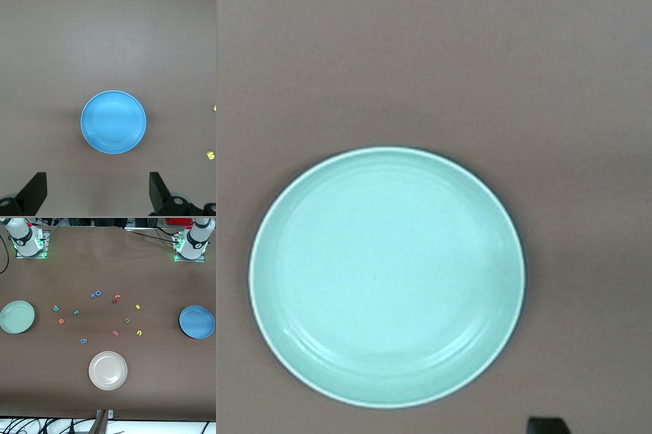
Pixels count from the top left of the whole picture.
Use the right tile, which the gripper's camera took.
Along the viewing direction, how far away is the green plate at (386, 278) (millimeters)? 549mm.
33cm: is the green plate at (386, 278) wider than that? Nope.
